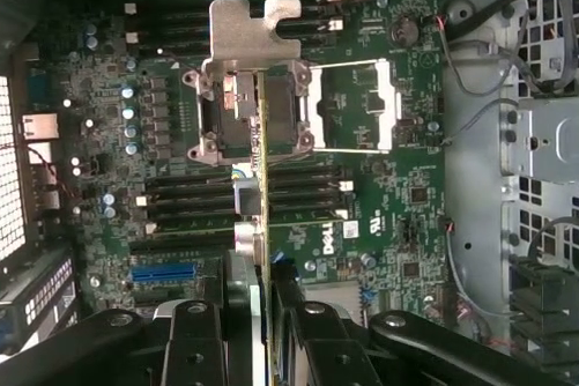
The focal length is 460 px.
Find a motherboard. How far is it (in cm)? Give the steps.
Pixel: (155, 161)
Opposite edges: (56, 162), (441, 150)
Span in pixels = √((441 - 56)² + (162 - 150)²) = 385 px
Actual span ≈ 28.8 cm
Distance from the camera = focal length × actual span / span in pixels = 460 × 28.8 / 385 = 34.4 cm
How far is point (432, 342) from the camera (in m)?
0.093
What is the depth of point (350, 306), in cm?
34.7
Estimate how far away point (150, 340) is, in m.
0.102
